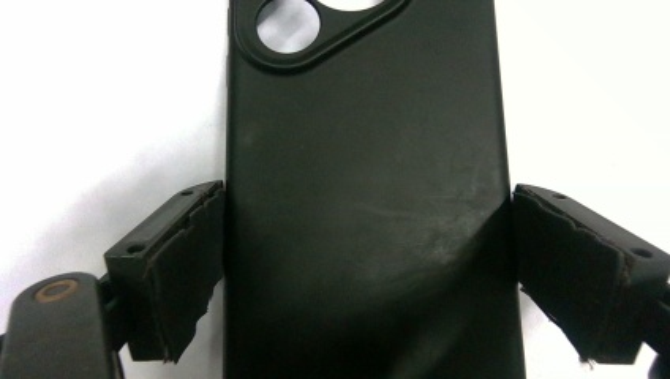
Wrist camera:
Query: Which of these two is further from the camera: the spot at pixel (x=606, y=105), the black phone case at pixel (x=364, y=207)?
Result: spot at pixel (x=606, y=105)
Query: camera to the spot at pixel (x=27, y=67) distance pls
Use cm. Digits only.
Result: 10.7
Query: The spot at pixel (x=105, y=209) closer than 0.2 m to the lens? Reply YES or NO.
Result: YES
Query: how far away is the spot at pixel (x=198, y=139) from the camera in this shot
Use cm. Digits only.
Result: 10.7
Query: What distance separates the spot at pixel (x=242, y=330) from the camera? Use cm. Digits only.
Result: 8.0
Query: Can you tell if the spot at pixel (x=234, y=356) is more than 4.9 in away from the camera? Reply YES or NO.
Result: NO
